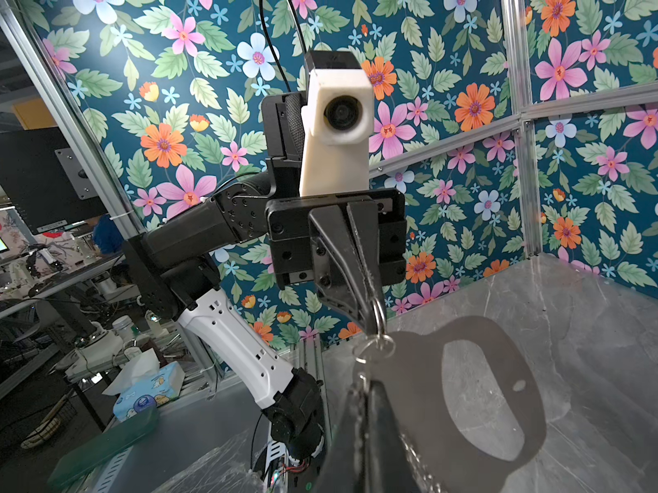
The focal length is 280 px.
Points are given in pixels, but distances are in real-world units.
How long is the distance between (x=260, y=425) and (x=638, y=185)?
0.920 metres

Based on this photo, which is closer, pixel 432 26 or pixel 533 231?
pixel 432 26

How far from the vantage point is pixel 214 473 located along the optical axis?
0.573 metres

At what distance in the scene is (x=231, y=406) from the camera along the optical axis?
2.341 feet

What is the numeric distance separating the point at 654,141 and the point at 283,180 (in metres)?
0.686

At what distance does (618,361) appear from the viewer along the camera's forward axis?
43.0 cm

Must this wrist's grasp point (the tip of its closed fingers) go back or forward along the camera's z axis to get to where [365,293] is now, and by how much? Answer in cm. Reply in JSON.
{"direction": "forward", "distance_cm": 4.6}

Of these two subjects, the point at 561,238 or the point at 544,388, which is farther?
the point at 561,238

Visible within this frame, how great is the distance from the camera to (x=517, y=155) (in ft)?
2.436

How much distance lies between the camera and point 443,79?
67.7 centimetres

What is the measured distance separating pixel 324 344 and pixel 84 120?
74.6 cm

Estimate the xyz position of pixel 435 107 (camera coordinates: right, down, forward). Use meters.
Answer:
(0.287, -0.346, 0.695)

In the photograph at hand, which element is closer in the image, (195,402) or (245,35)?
(245,35)

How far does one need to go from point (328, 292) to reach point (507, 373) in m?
0.501

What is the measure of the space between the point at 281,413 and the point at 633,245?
0.790m

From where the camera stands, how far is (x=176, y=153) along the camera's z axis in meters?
0.676

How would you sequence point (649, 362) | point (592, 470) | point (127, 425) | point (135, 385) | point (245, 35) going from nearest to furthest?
point (592, 470) → point (649, 362) → point (245, 35) → point (127, 425) → point (135, 385)

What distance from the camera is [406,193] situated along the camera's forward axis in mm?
756

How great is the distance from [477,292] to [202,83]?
83.2 centimetres

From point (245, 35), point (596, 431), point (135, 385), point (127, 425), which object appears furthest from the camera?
point (135, 385)

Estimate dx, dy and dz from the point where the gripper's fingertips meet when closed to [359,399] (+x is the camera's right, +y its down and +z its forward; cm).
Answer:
(-0.2, -0.4, -1.0)

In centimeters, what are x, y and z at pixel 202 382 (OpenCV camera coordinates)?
(-34.6, 35.6, 84.4)

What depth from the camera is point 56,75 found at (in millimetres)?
604

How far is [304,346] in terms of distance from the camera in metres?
0.818

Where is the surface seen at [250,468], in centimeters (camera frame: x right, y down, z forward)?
(-13.9, 38.4, 54.7)

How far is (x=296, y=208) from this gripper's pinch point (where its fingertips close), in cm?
11.6

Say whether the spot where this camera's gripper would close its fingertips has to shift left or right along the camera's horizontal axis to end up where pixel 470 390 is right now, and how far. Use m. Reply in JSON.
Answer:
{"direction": "right", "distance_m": 0.258}
